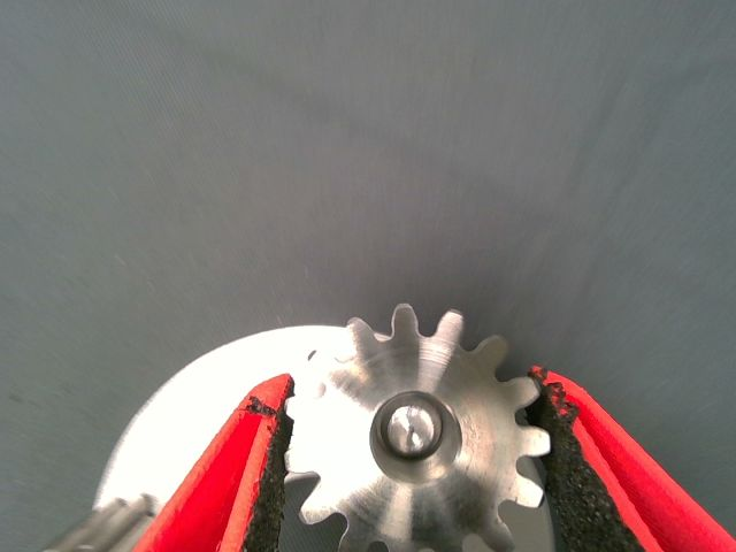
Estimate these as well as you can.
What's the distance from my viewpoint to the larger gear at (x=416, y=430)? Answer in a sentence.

The camera is separated from the larger gear at (x=416, y=430) by 7.8 centimeters.

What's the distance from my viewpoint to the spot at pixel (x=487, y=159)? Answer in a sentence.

The camera is separated from the spot at pixel (x=487, y=159) by 14.0 centimeters.

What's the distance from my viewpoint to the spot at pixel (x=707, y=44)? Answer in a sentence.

The camera is separated from the spot at pixel (x=707, y=44) by 14.0 centimeters.

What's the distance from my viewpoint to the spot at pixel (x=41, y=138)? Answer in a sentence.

The camera is separated from the spot at pixel (x=41, y=138) by 14.0 centimeters.

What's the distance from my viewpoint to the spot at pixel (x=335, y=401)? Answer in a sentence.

The camera is separated from the spot at pixel (x=335, y=401) by 8.0 centimeters.

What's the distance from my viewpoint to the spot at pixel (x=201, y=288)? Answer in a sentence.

The camera is separated from the spot at pixel (x=201, y=288) by 14.0 centimeters.

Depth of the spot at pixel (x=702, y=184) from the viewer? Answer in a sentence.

The distance from the camera to the spot at pixel (x=702, y=184) comes out to 14.0 centimeters.

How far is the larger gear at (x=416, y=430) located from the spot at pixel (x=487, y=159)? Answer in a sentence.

The 3D distance between the larger gear at (x=416, y=430) and the spot at pixel (x=487, y=159) comes to 9.3 centimeters.

